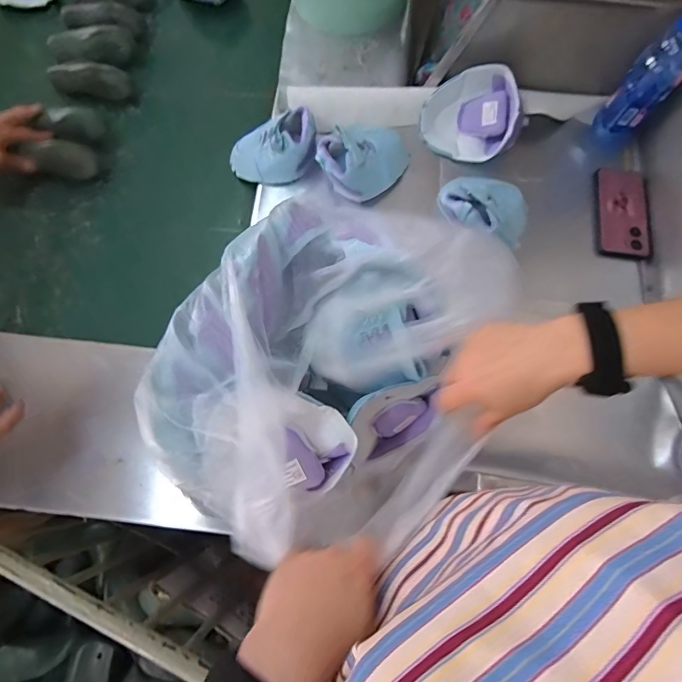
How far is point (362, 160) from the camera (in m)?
0.67
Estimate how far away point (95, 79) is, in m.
0.78
